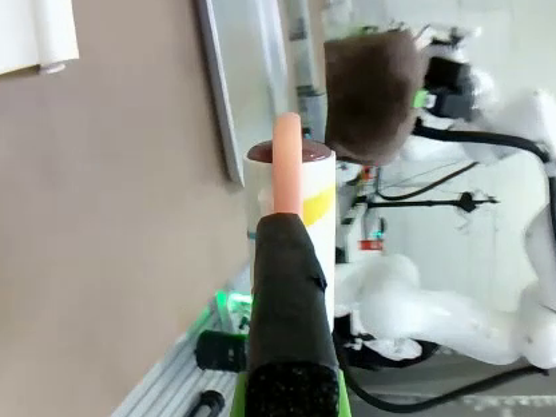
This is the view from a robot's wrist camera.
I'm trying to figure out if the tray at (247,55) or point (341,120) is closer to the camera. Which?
point (341,120)
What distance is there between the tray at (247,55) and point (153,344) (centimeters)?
approx. 51.5 cm
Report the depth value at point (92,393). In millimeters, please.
approx. 419 mm
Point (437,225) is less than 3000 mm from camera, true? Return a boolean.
false
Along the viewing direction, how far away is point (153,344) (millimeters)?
approx. 521 mm
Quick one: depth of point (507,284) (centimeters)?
approx. 360.8 cm
